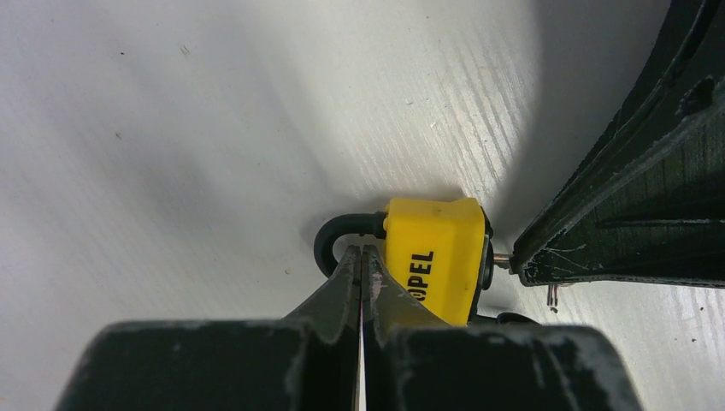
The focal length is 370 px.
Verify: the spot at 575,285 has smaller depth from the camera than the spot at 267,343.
No.
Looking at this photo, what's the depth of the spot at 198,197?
Close to 15.2 cm.
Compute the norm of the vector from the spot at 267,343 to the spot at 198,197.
Around 13.5 cm.
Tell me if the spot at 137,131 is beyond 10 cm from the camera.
Yes.
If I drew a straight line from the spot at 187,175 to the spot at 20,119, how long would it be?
Looks like 6.6 cm.
